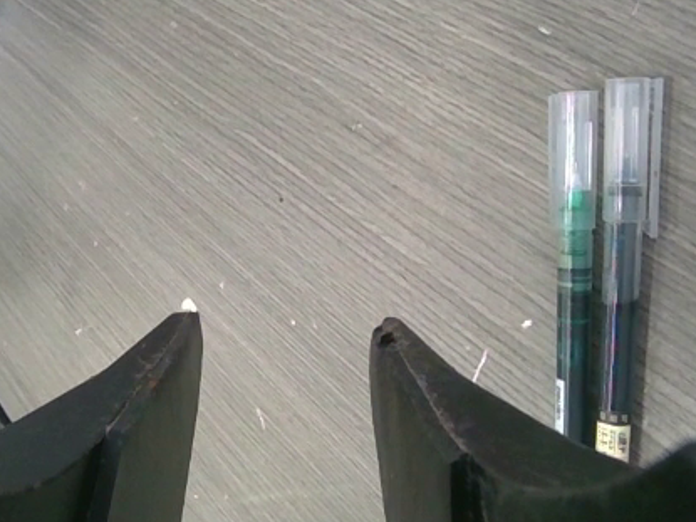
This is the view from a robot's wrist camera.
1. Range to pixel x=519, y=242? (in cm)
Around 23.6 cm.
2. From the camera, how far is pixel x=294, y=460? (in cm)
Maybe 31.3 cm.
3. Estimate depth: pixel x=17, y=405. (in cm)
Somewhere near 47.5 cm.
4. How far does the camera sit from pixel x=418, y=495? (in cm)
Roughly 9.3 cm.
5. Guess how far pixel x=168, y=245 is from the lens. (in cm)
It's 35.0 cm away.
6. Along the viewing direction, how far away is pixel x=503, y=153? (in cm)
Its depth is about 23.6 cm.
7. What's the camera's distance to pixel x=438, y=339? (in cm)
26.0 cm or so.
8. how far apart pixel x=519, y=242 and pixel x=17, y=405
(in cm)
approx 38.0 cm
